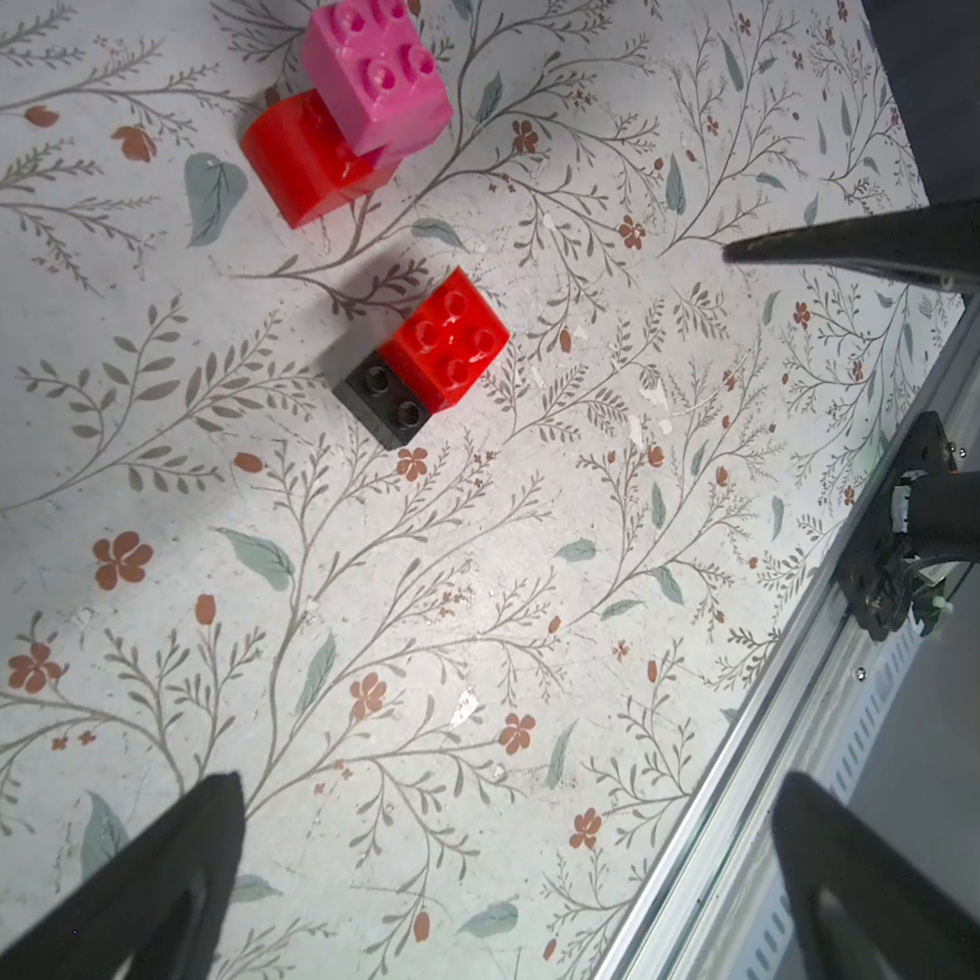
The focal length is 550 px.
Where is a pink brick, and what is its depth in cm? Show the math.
Pixel: (369, 63)
Endpoints: (324, 102), (427, 50)
Size in pixels = √((427 - 324)² + (102 - 50)²) = 115 px
Real size ≈ 3.6 cm
Depth = focal length × real size / size in pixels = 550 × 3.6 / 115 = 17.2 cm
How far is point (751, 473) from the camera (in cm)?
34.9
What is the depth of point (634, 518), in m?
0.294
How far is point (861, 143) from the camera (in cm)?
44.4
